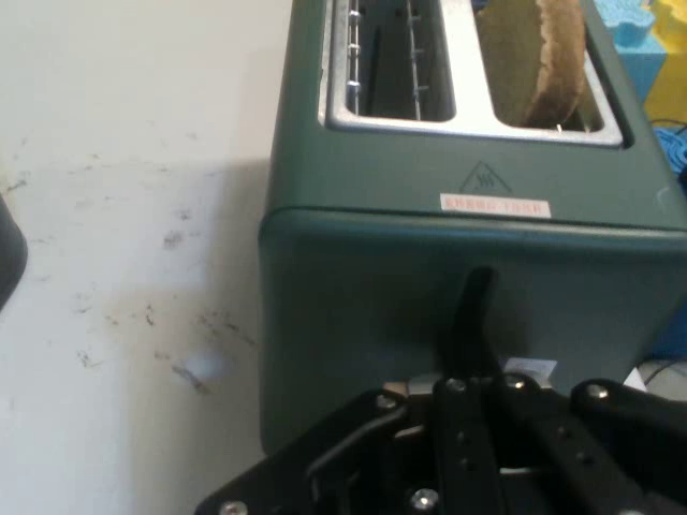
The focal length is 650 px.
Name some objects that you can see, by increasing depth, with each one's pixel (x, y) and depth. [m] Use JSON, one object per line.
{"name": "green toaster", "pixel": [396, 178], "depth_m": 0.181}
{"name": "bread slice", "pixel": [532, 50], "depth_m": 0.227}

